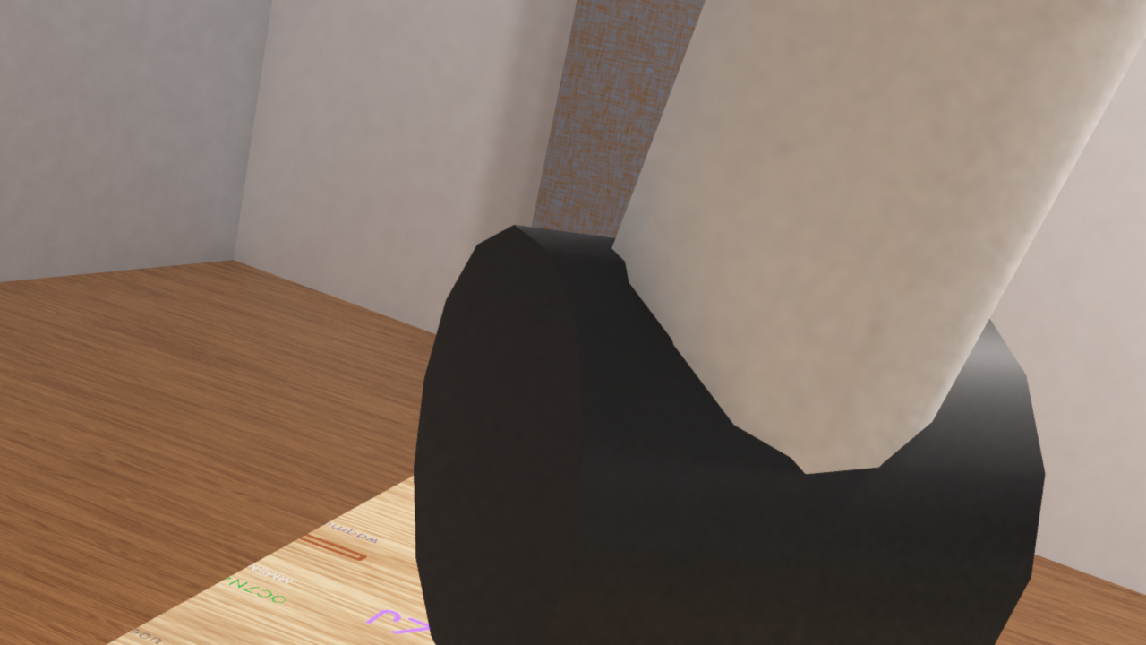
(1) what is distance of pixel (370, 310) to the camera
Report lengths in m. Roughly is fine. Number only.
Solution: 4.3
(2) Compare pixel (112, 607) with pixel (401, 253): which one is closer to the camera?
Solution: pixel (112, 607)
(3) Pixel (450, 444) or pixel (1054, 488): which one is farther away from the camera?
Solution: pixel (1054, 488)
(4) From the camera, how far is pixel (504, 617)? Report lengths in m. Roughly is fine. Number only.
Solution: 0.3
